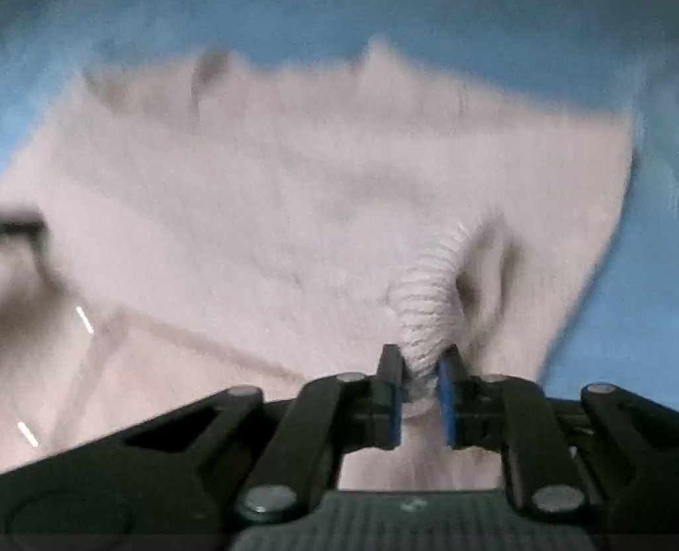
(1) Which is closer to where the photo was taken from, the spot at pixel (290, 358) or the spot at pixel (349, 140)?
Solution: spot at pixel (290, 358)
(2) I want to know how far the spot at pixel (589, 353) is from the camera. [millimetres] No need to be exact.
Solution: 181
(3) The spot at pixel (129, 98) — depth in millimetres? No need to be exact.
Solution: 384
